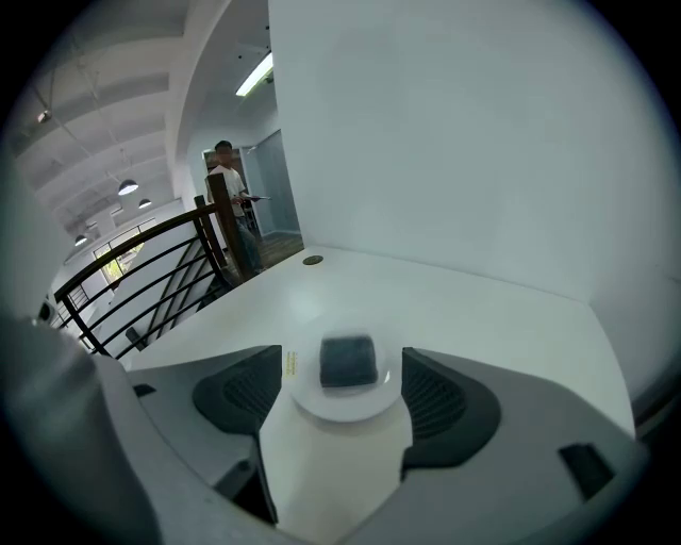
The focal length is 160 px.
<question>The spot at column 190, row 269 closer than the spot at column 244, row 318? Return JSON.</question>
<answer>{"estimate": false}</answer>
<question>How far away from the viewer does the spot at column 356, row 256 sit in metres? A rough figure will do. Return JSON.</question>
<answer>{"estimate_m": 0.43}</answer>
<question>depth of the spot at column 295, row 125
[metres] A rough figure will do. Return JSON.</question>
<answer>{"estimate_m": 0.37}</answer>
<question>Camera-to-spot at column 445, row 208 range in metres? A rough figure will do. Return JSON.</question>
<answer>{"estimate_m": 0.27}</answer>
